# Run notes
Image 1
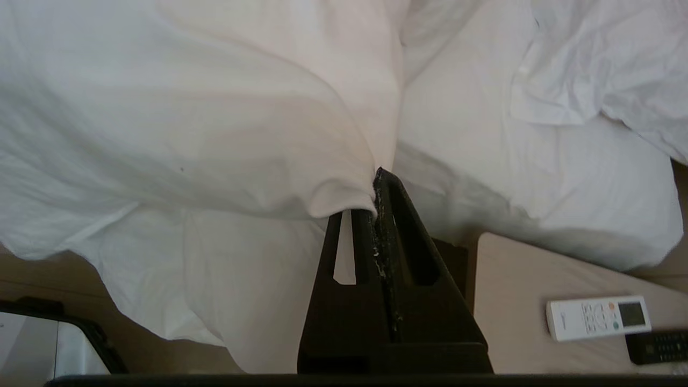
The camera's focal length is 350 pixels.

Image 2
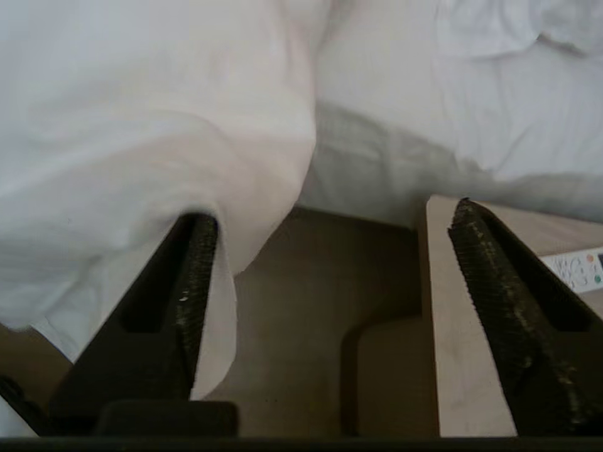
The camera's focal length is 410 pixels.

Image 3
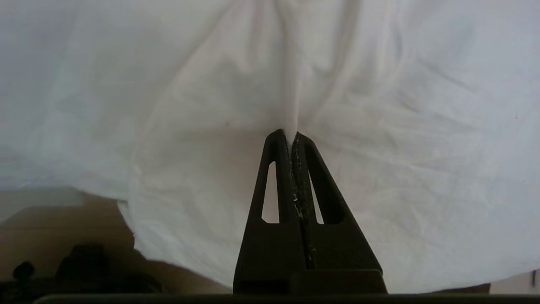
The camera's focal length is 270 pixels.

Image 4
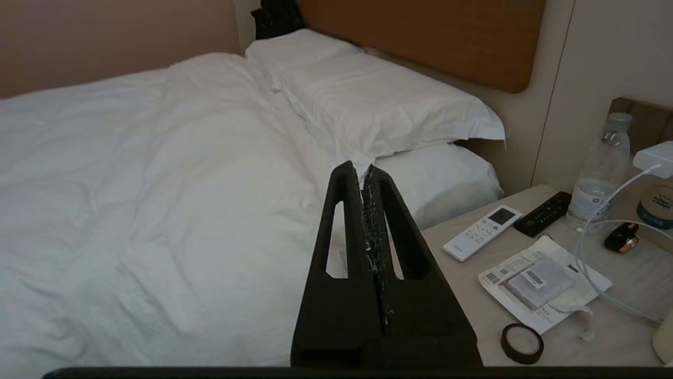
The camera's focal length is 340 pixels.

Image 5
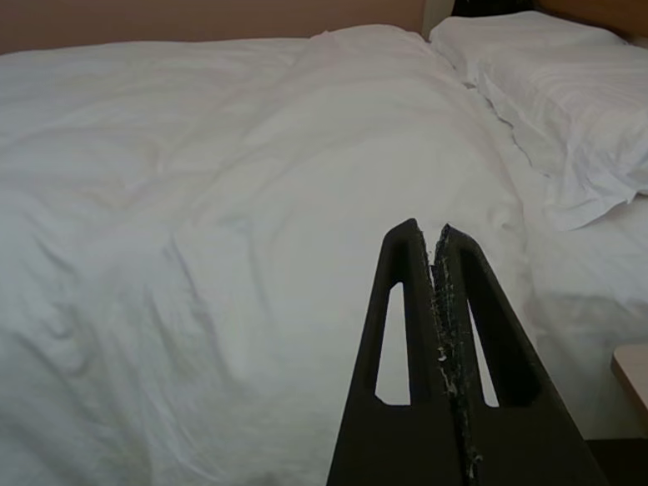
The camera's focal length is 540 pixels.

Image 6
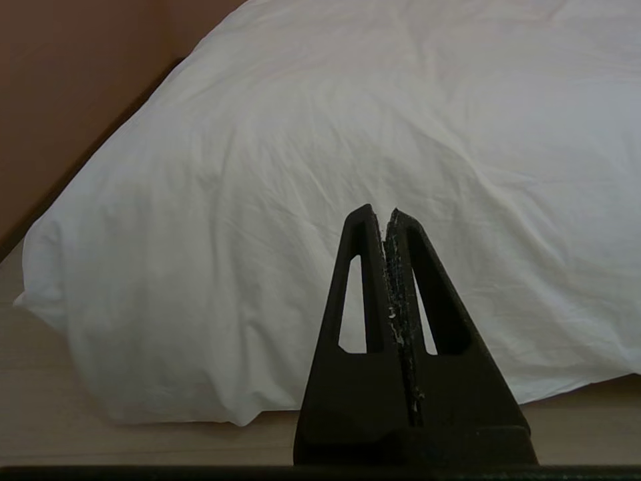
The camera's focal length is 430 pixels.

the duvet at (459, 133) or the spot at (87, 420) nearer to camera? Between the duvet at (459, 133) and the spot at (87, 420), the one that comes first in depth is the duvet at (459, 133).
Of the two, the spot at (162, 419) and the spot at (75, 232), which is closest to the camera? In the depth comparison of the spot at (162, 419) and the spot at (75, 232), the closer one is the spot at (75, 232).
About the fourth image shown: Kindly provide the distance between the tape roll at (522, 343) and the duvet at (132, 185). A string stretched from the tape roll at (522, 343) to the duvet at (132, 185) would measure 87.0 centimeters.
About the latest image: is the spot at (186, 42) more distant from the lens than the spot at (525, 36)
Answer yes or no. Yes
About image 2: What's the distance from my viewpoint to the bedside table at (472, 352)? The range from the camera to the bedside table at (472, 352) is 43.4 centimeters.
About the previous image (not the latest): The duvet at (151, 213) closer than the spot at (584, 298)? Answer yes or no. No
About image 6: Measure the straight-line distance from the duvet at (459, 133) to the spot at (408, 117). The 3D distance between the duvet at (459, 133) and the spot at (408, 117) comes to 6.3 centimeters.
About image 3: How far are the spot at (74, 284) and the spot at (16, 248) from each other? The spot at (74, 284) and the spot at (16, 248) sit about 21.7 centimeters from each other.
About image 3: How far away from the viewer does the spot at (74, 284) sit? The photo places the spot at (74, 284) at a depth of 46.7 centimeters.
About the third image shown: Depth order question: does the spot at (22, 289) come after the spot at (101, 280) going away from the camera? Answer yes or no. No
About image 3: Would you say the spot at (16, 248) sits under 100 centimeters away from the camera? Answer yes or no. Yes
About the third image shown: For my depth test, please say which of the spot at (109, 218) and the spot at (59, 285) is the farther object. Of the two, the spot at (109, 218) and the spot at (59, 285), the farther is the spot at (109, 218).
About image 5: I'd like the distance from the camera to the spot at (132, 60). The camera sees the spot at (132, 60) at a depth of 170.6 centimeters.
